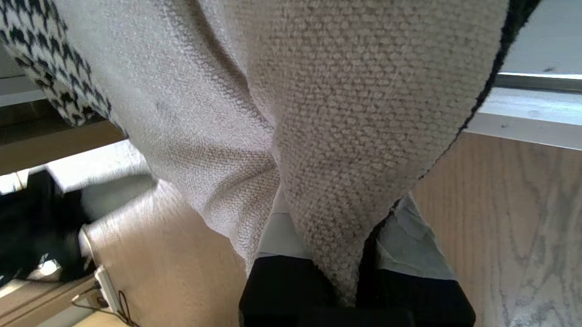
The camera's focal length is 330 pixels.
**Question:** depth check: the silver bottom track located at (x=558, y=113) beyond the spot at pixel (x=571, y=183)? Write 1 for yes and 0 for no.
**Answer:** 0

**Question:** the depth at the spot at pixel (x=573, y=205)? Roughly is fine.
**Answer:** It's about 9 in away.

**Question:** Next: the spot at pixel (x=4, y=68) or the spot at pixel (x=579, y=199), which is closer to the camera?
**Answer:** That would be the spot at pixel (x=579, y=199).

